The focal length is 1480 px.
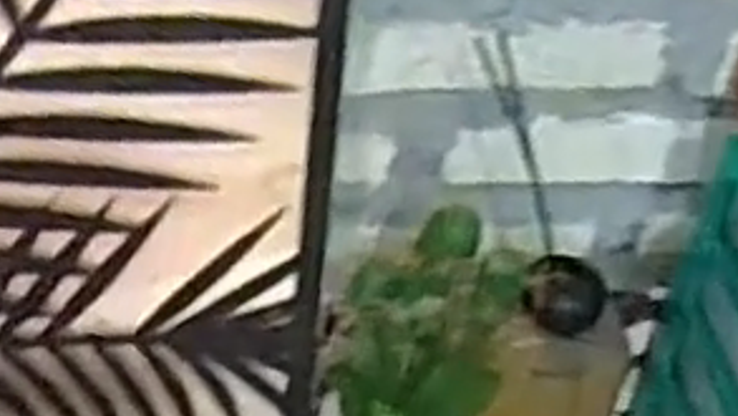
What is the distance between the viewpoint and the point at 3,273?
2.310 ft

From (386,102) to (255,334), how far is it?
13.6cm

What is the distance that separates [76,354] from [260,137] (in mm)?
153

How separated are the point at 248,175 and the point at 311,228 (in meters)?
0.046

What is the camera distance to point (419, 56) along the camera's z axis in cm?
72.1

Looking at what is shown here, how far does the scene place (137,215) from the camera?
2.305 ft

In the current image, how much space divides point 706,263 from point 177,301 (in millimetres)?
269

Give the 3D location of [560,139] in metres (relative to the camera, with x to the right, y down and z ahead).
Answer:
(0.100, -0.036, 0.776)

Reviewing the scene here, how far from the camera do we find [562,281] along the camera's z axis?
75.6 centimetres

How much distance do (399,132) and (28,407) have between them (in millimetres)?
235

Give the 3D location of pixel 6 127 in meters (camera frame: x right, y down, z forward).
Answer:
(-0.164, -0.036, 0.660)

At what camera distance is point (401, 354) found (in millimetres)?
732

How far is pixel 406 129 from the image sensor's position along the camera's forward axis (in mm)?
763

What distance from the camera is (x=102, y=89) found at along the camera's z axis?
66.1 centimetres

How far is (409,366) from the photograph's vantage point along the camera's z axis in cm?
73.5

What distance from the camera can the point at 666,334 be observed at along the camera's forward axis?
31.74 inches

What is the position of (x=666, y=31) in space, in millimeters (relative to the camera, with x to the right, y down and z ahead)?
(146, -87, 731)
